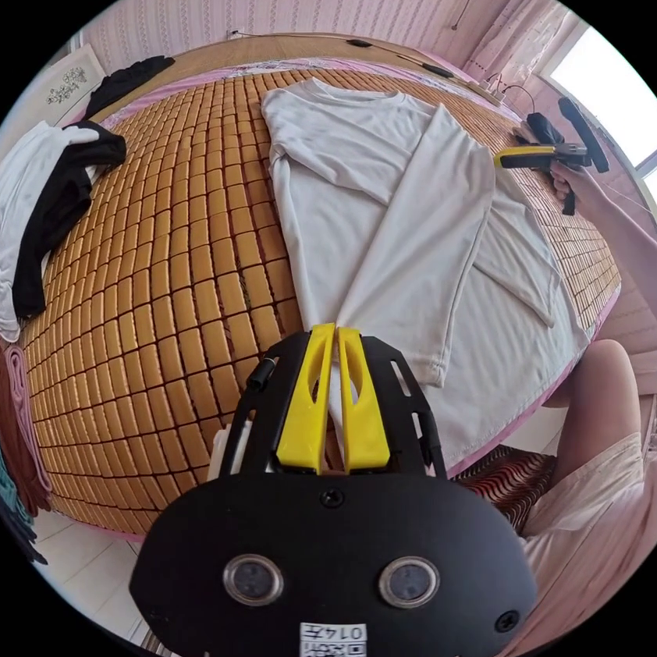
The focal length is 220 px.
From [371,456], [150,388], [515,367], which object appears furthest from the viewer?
[515,367]

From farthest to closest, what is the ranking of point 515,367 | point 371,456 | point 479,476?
point 479,476
point 515,367
point 371,456

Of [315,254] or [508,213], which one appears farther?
[508,213]

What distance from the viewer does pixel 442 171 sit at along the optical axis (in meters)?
0.29

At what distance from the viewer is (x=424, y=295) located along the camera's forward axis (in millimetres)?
233

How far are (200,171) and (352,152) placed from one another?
228 mm

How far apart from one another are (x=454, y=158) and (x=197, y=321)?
503 millimetres

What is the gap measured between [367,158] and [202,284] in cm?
29.2

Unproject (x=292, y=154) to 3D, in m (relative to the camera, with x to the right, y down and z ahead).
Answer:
(-0.052, -0.237, 0.244)

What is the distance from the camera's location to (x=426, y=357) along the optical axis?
21.9 centimetres

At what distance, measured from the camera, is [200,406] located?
0.19 meters

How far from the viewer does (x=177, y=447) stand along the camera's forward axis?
0.17 meters

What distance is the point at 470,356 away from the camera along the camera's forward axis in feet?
0.74

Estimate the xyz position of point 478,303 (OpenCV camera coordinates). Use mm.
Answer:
(192, -31, 241)

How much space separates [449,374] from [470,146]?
0.50 metres

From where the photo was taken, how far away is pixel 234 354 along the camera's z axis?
0.20 m

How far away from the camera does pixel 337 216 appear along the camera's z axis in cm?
24.1

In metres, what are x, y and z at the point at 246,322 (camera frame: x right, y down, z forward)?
(-0.080, -0.005, 0.207)

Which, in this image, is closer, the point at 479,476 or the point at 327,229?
the point at 327,229

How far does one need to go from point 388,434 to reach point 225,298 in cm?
19.8

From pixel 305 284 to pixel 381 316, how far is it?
0.278 ft

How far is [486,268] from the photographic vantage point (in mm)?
251
